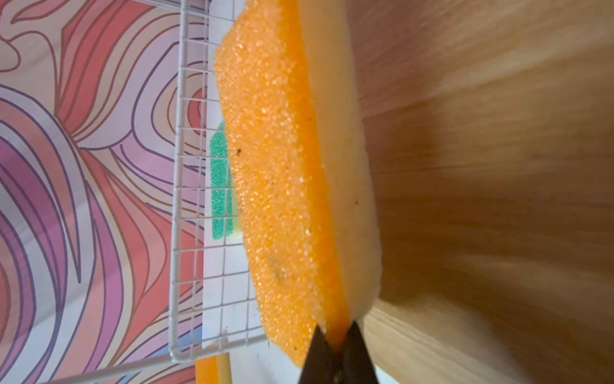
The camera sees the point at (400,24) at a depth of 5 in.
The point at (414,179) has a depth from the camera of 4 in.
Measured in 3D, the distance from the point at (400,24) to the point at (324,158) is 3 in.
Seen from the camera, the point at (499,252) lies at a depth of 3 in.
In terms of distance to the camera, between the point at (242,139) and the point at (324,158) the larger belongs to the point at (242,139).
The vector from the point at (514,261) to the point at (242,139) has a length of 3 in.
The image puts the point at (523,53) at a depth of 3 in.
